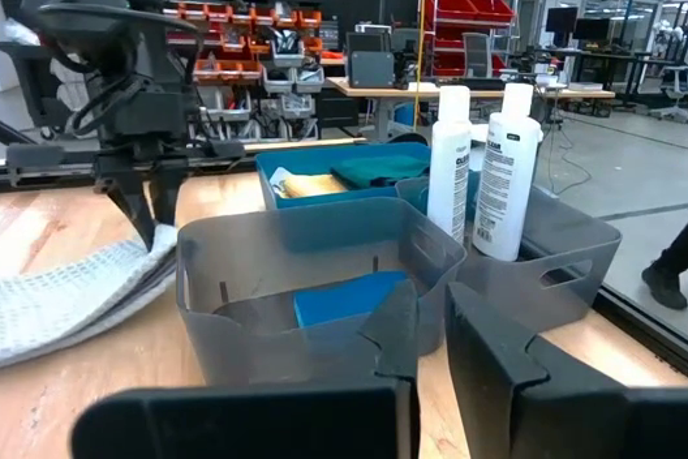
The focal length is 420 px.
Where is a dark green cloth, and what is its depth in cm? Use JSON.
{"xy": [366, 172], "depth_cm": 56.0}
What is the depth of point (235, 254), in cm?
36.0
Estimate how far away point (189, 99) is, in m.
0.352
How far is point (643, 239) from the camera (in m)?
2.484
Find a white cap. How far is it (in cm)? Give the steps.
Pixel: (454, 102)
Edges: (454, 86), (454, 120)
Apparent span = 120 - 86 = 34 px
True span ≈ 2.9 cm
Depth = focal length · true span / apparent span = 420 · 2.9 / 34 = 35.8 cm
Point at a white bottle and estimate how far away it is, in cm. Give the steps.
Pixel: (515, 132)
Edges: (482, 167), (532, 175)
Apparent span = √((532 - 482)² + (175 - 167)²) = 51 px
True span ≈ 5.1 cm
Depth = focal length · true span / apparent span = 420 · 5.1 / 51 = 42.0 cm
